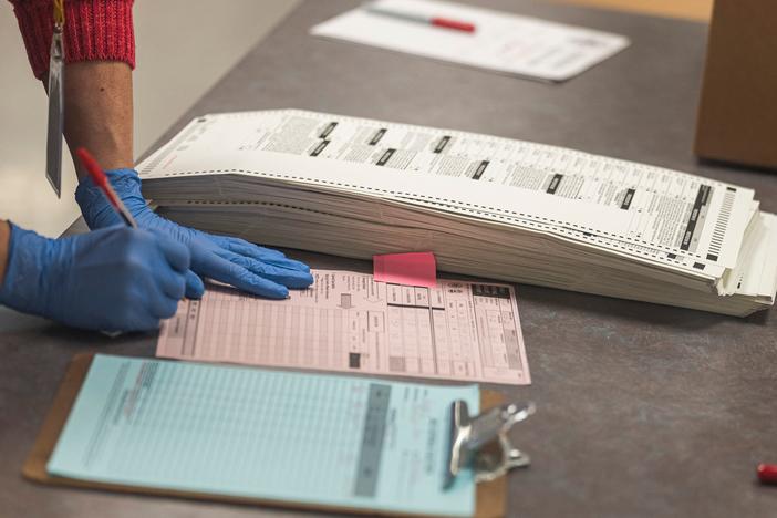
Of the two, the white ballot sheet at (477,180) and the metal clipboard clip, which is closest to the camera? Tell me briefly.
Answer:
The metal clipboard clip is the nearer one.
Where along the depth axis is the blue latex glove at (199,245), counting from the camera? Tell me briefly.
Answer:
The blue latex glove at (199,245) sits about 107.9 cm away.
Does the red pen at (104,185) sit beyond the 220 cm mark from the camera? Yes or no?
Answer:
No.
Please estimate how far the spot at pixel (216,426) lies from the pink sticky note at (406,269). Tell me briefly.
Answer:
Roughly 23.7 cm.
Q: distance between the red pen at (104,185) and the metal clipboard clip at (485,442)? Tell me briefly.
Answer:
The distance is about 30.8 cm.
